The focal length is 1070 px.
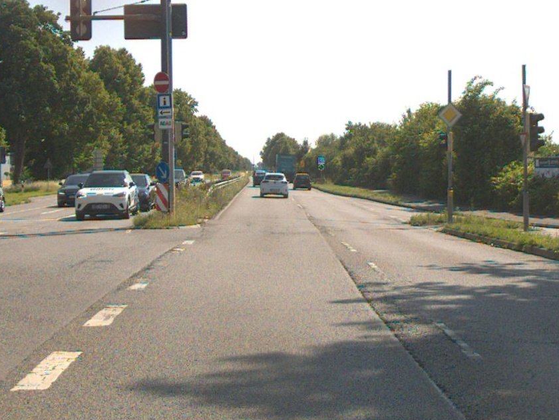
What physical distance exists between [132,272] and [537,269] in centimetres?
605

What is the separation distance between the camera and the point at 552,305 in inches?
473

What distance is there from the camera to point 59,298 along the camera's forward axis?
42.1ft

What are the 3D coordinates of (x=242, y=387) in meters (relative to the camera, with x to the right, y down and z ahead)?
(-0.26, 1.19, 7.62)

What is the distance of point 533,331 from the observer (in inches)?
398

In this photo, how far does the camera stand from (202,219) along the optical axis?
3198cm

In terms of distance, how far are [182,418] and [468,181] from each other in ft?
176

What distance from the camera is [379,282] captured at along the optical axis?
48.0 ft

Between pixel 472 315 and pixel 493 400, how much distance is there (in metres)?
3.99

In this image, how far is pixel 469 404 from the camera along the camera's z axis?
7.07 metres

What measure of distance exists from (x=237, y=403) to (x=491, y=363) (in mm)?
2340

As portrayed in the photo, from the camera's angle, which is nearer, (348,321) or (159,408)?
(159,408)

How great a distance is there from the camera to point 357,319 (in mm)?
10930

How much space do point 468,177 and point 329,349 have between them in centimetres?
5094

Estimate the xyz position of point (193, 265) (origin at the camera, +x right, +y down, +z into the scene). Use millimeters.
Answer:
(-1358, 837, 17152)

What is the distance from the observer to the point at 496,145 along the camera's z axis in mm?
57575

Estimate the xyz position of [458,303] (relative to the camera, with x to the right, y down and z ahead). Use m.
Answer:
(2.01, 1.00, 12.07)

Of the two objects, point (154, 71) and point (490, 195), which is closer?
point (154, 71)

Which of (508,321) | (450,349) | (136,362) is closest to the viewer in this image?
(136,362)

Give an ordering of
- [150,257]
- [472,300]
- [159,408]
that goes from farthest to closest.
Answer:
[150,257], [472,300], [159,408]

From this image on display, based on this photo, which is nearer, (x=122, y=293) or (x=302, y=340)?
(x=302, y=340)

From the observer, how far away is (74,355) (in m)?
8.86

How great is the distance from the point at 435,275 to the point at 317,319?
4.80 m
